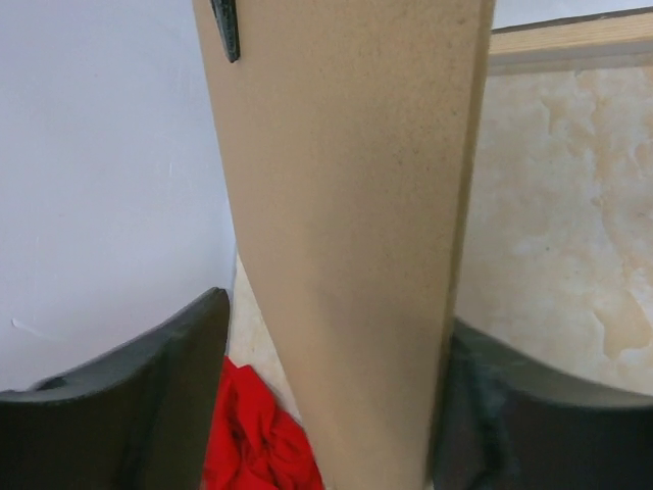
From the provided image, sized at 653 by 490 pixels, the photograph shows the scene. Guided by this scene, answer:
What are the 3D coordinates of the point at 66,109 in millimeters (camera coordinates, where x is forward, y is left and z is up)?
(481, 289, 150)

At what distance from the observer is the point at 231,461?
0.497 metres

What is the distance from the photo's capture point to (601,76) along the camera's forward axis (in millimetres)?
282

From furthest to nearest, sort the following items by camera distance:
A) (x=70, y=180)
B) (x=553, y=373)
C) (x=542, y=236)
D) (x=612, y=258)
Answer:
(x=70, y=180) > (x=542, y=236) > (x=612, y=258) > (x=553, y=373)

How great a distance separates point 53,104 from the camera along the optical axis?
47.1 centimetres

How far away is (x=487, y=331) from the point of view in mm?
335

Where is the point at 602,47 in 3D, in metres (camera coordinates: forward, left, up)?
(0.274, -0.171, 0.122)

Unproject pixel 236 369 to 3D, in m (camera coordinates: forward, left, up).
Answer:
(0.582, 0.120, -0.165)

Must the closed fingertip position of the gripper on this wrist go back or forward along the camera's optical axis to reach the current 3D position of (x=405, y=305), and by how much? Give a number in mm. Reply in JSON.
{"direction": "back", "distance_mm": 37}

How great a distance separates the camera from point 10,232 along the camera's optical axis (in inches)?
18.25

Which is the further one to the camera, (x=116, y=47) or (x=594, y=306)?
(x=116, y=47)

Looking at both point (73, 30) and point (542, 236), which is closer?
point (542, 236)

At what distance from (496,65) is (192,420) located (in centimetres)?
33.3

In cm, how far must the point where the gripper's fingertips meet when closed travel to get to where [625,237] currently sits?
22.3

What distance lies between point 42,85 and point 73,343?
296 mm

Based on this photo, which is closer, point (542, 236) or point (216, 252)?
point (542, 236)

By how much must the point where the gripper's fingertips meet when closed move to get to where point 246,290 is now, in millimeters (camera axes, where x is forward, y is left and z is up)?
(440, 104, -42)

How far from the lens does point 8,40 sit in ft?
1.438

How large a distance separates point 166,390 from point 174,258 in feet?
1.728

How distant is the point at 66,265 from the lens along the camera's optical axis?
50.3cm

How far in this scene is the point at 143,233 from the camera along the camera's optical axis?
0.554 meters

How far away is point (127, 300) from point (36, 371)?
0.408 ft

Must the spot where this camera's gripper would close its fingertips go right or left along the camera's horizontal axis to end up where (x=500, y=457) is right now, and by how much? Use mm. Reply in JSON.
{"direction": "right", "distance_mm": 32}

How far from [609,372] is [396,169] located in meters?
0.255

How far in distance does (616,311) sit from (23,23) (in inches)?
23.10

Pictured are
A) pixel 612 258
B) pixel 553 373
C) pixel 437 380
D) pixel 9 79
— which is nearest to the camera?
pixel 553 373

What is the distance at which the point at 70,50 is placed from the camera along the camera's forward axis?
0.474m
